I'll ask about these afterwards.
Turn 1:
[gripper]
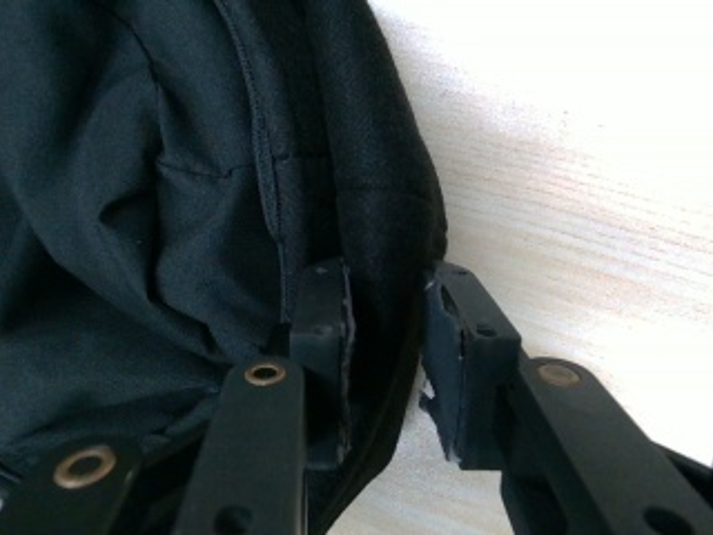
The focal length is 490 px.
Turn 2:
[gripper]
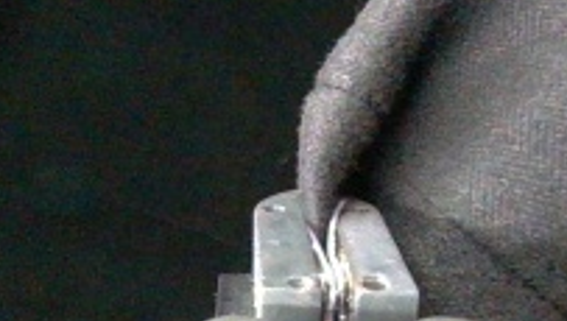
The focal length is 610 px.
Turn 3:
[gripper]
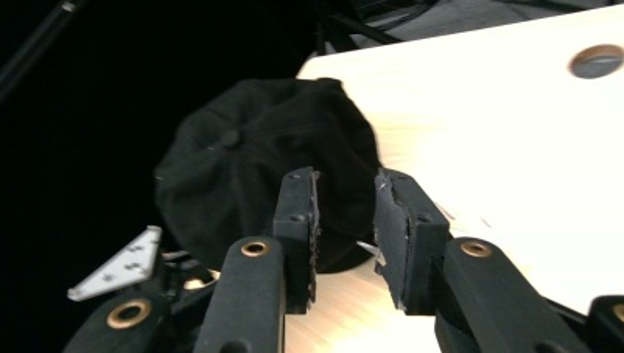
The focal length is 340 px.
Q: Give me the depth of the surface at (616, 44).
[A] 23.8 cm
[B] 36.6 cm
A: B
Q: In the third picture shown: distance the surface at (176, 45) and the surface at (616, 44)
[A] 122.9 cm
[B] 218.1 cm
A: A
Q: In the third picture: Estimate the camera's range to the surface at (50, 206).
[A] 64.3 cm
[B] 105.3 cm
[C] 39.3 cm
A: B
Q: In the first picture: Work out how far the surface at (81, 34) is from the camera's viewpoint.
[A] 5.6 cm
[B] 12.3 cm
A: B
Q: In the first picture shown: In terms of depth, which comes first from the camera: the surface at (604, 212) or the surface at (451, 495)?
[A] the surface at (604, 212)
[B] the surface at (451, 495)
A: A
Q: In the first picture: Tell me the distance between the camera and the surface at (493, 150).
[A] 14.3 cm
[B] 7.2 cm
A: A
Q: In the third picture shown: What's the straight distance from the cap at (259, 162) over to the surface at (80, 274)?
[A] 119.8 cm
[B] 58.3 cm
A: A
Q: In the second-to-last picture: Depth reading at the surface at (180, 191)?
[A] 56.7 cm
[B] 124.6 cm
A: B
